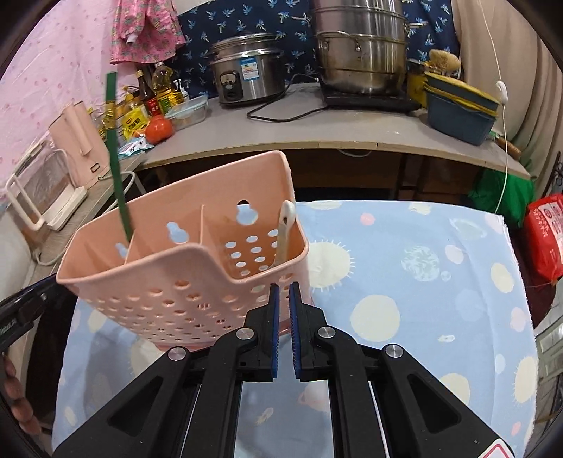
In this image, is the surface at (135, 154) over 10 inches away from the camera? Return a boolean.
True

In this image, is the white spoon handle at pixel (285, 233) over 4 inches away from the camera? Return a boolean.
True

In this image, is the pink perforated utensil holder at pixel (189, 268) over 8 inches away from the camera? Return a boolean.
False

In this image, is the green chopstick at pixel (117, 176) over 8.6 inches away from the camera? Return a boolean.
False

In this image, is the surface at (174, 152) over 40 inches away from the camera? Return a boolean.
False

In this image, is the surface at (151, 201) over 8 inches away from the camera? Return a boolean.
False

